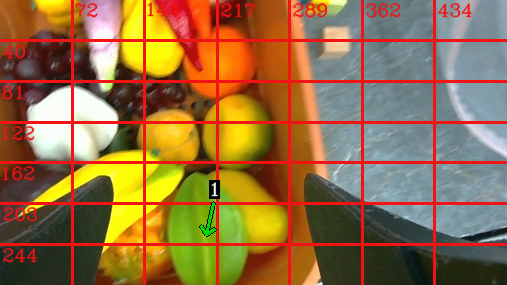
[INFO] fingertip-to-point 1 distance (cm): 13
